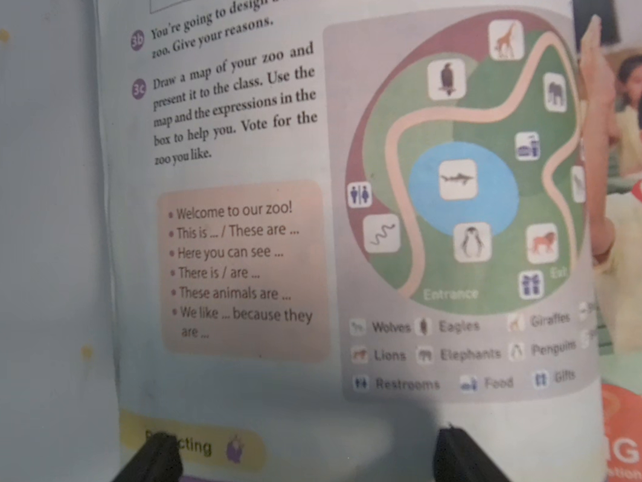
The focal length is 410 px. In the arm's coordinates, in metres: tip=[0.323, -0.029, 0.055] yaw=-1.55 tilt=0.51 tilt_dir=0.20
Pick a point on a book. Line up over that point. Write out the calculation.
Book: at (367, 133)
Spot straight below the gripper: (314, 407)
Gap right in the image ~ 0.014 m
Gap up in the image ~ 0.065 m
Image right, in the arm's axes = (cos(yaw), sin(yaw)) = (cos(-1.55), sin(-1.55)) = (0.021, -1.000)
Image up, in the arm's axes = (-sin(yaw), cos(yaw)) = (1.000, 0.021)
Move = gap right * image right + gap up * image up = 0.014 * (0.021, -1.000) + 0.065 * (1.000, 0.021) = (0.065, -0.013) m
New position = tip + move = (0.323, -0.029) + (0.065, -0.013) = (0.388, -0.042) m
Distance to move = sqrt(0.065**2 + (-0.013)**2) = 0.066 m
Lined up before the move (within 0.02 m)? 0.066 >= 0.02, so no
